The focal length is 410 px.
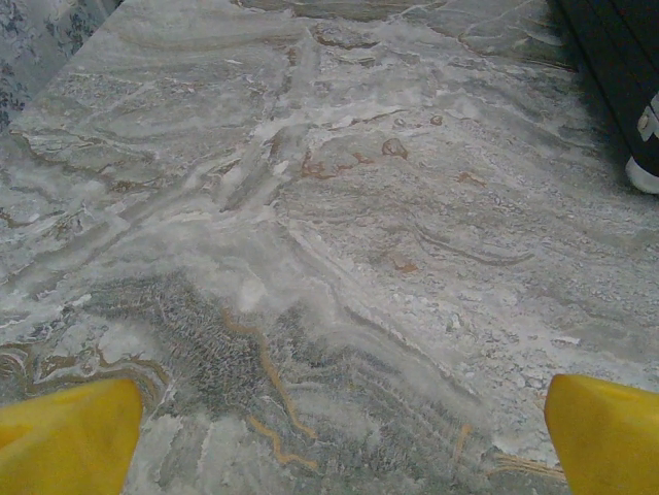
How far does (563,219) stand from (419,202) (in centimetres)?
6.6

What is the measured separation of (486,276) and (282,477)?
109 mm

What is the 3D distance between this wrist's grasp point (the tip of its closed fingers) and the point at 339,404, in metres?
0.053

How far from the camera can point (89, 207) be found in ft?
0.668

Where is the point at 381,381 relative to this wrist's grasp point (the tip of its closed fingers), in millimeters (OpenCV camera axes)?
(16, 13, 53)

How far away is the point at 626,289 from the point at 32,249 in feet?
0.867

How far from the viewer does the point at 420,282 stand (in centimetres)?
17.0

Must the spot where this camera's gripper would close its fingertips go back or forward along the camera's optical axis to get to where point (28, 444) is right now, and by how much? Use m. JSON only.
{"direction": "back", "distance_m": 0.029}

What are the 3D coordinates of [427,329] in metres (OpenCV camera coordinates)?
(0.036, 0.032, 0.157)

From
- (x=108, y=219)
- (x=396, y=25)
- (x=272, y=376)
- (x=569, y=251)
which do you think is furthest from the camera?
(x=396, y=25)

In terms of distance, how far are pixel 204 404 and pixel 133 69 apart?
24.2 centimetres

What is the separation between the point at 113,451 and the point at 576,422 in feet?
0.319

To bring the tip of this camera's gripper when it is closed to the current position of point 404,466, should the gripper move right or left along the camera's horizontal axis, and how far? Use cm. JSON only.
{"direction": "right", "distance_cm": 2.1}

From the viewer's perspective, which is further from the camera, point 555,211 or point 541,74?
point 541,74

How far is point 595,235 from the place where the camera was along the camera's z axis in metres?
0.179

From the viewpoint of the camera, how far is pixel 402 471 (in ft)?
0.423

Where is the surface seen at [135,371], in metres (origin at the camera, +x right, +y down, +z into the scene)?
(-0.076, 0.047, 0.153)

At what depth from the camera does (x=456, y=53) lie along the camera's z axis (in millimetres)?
268

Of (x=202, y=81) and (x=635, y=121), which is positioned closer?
(x=635, y=121)

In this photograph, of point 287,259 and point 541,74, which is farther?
point 541,74

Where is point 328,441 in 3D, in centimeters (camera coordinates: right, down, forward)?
(-0.2, 6.5, 13.5)

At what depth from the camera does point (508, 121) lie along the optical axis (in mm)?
225

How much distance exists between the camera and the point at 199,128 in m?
0.236

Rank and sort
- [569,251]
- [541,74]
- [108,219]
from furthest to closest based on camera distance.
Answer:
[541,74]
[108,219]
[569,251]

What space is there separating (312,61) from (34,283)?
20.7 centimetres

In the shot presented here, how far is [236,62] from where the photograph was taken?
27.5cm

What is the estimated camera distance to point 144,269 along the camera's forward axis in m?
0.180
